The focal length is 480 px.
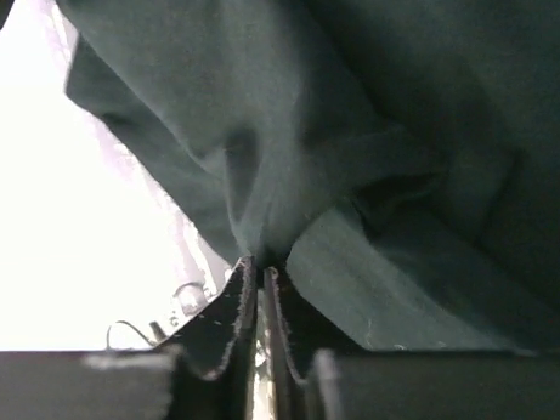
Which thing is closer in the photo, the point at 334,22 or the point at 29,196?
the point at 334,22

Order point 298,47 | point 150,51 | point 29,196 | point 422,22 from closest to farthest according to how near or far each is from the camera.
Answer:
point 422,22 → point 298,47 → point 150,51 → point 29,196

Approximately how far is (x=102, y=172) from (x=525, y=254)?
46.1 cm

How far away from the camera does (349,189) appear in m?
0.13

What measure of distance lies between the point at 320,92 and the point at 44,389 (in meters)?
0.11

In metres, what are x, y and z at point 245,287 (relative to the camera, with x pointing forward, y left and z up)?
(0.113, 0.008, -0.018)

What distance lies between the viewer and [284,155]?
0.14 meters

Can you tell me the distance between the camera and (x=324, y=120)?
12.9 centimetres

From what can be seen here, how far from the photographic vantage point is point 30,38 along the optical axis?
0.52 metres

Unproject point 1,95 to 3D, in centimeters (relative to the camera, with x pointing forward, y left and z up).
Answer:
(53.0, 31.9, 13.2)

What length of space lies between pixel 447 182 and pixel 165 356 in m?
0.10

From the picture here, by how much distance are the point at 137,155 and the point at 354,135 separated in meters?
0.20

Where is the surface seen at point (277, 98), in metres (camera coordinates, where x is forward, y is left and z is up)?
(0.141, 0.001, 0.033)

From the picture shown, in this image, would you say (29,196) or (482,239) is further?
(29,196)

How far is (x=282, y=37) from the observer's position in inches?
5.40

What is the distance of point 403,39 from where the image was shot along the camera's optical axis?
12.0cm

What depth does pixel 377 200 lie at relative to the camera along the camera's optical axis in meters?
0.13

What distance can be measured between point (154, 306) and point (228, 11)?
1.518 ft

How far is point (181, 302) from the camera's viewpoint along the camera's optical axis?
0.44 m

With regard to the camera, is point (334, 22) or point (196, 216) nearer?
point (334, 22)

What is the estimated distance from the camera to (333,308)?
193 millimetres

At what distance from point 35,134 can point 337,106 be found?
548mm

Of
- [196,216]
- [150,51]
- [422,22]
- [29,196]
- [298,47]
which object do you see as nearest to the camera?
[422,22]
